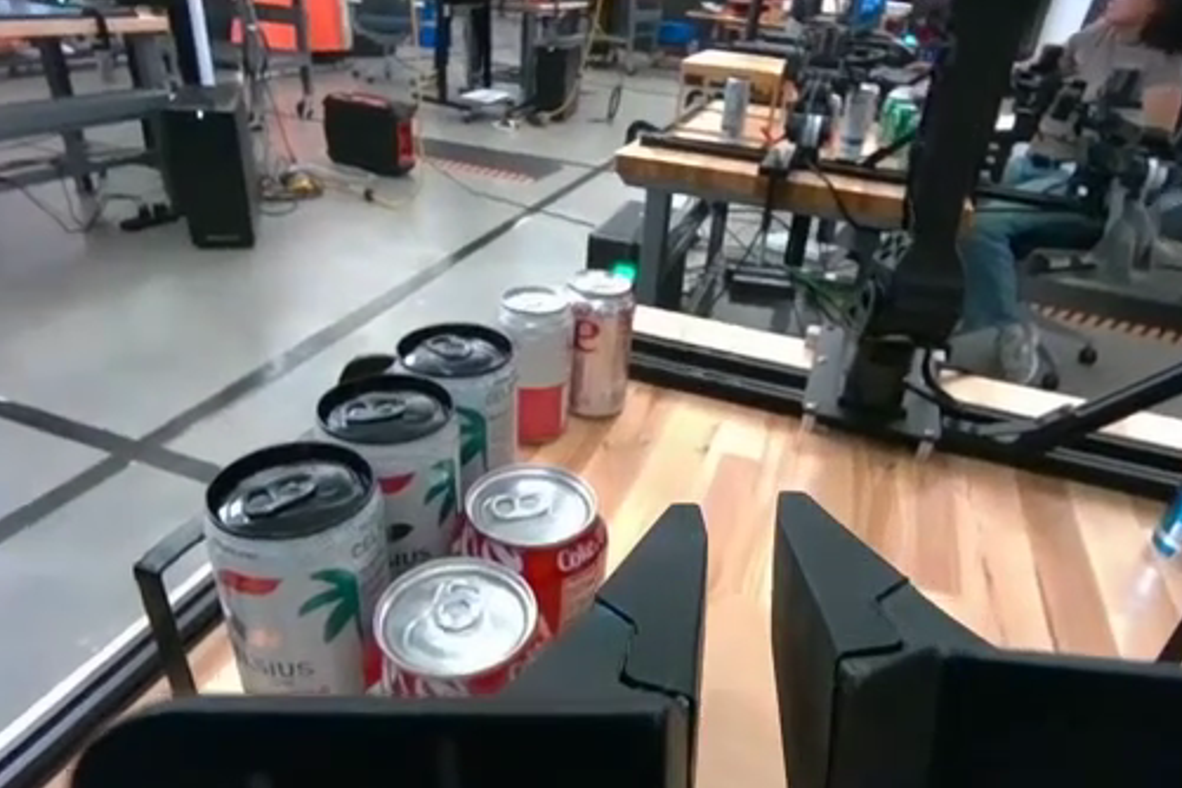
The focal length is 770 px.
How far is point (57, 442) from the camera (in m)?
2.04
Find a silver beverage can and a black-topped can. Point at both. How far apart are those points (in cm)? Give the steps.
Silver beverage can: pixel (602, 303), depth ≈ 65.2 cm
Black-topped can: pixel (456, 355), depth ≈ 36.1 cm
Offset across the image ≈ 8.5 cm
Depth offset = 65.2 - 36.1 = 29.1 cm
Total distance = √(offset across the image² + depth offset²) = √(8.5² + 29.1²) = 30.3 cm
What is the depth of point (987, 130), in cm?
59.2
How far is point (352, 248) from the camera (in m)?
3.45
